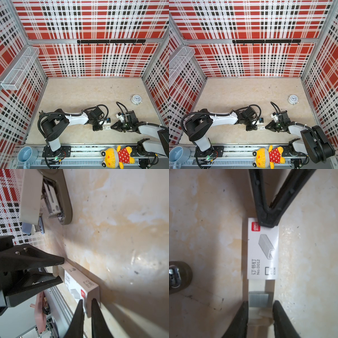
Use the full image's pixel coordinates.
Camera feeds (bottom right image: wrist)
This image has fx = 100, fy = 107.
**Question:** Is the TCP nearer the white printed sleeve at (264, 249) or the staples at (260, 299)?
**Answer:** the staples

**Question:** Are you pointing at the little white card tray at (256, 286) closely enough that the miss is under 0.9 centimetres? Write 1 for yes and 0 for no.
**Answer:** 0

